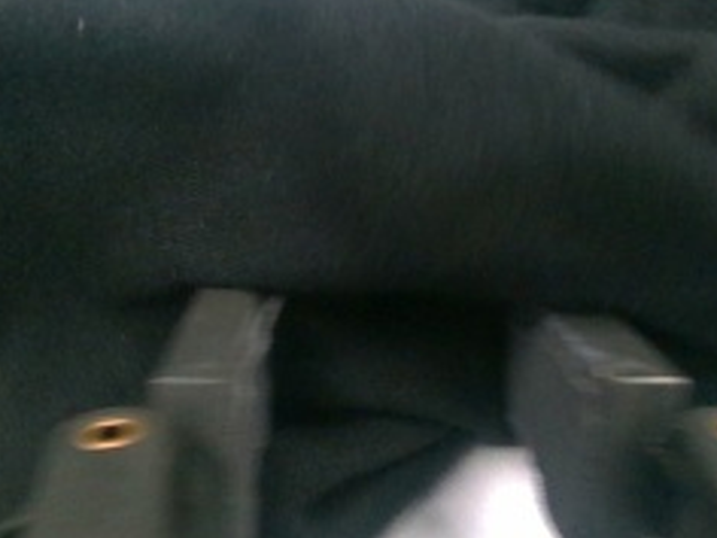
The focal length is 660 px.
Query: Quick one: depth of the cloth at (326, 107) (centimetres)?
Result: 8.6 cm
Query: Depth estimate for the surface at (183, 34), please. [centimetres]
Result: 8.4 cm
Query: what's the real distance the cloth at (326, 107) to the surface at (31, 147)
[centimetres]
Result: 4.1 cm
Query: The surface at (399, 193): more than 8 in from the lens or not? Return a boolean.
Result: false
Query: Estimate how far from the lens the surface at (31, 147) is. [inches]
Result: 3.5 in
